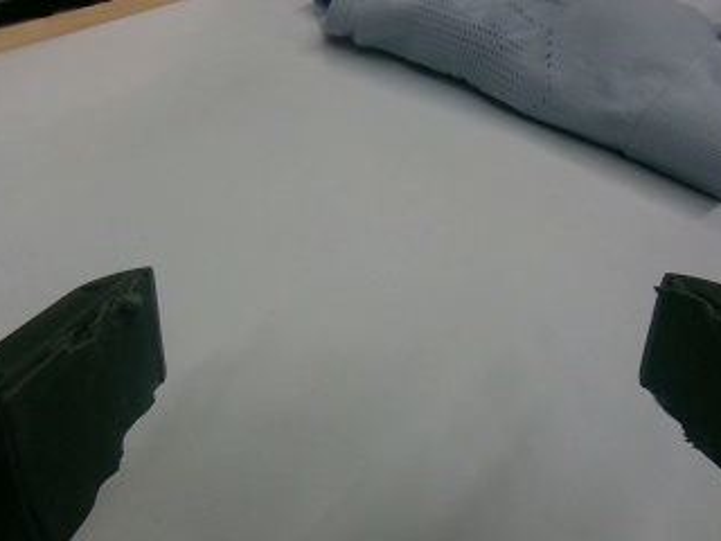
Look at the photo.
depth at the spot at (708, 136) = 9 in
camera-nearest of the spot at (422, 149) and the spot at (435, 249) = The spot at (435, 249)
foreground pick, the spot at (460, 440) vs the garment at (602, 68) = The spot at (460, 440)
